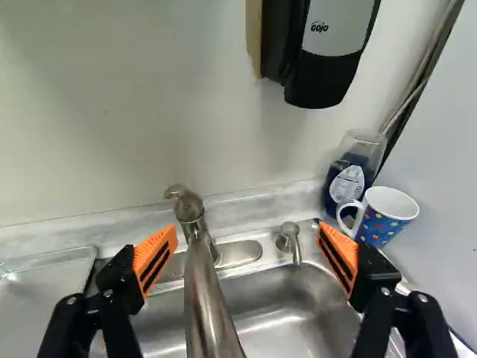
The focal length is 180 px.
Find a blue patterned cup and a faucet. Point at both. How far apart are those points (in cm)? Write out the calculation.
Blue patterned cup: at (386, 209), depth ≈ 32.8 cm
Faucet: at (211, 333), depth ≈ 14.7 cm
Gap across the image ≈ 30.1 cm
Depth gap = 32.8 - 14.7 = 18.1 cm
Distance = √(gap across the image² + depth gap²) = √(30.1² + 18.1²) = 35.1 cm
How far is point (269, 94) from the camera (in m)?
0.304
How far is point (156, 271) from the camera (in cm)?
14.3
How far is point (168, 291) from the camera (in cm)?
35.5
